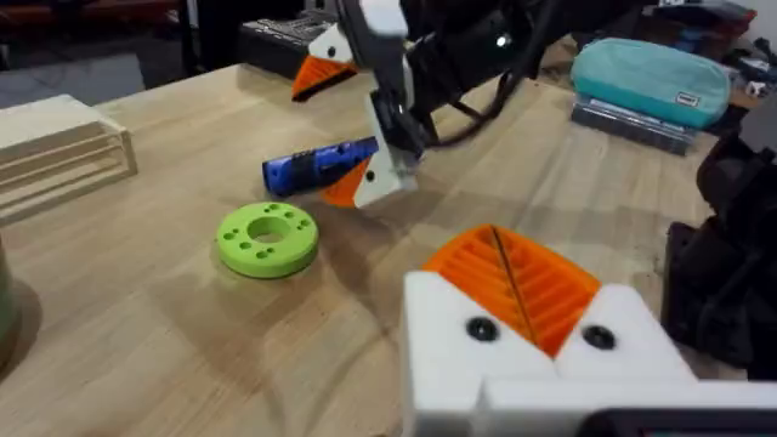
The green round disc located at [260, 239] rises two centimetres from the table.
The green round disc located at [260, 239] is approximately eight centimetres in width.
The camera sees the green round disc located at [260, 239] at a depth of forty-one centimetres.
